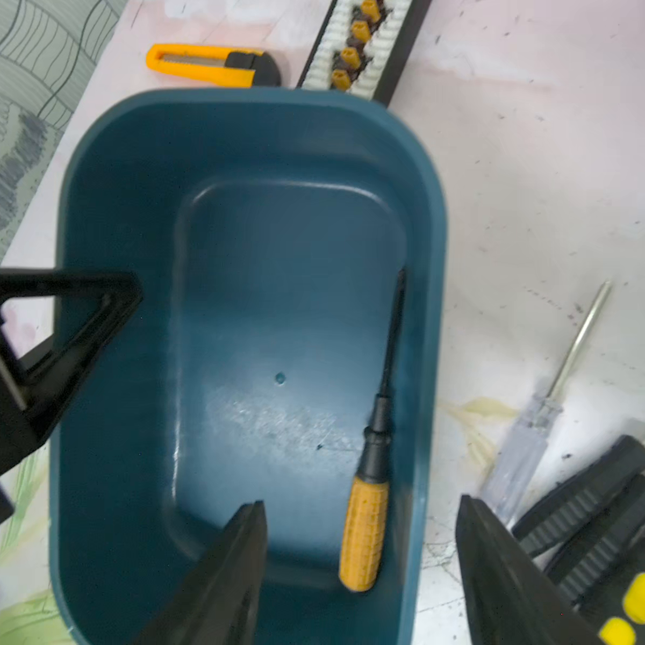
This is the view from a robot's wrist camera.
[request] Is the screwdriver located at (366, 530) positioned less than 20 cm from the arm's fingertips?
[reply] yes
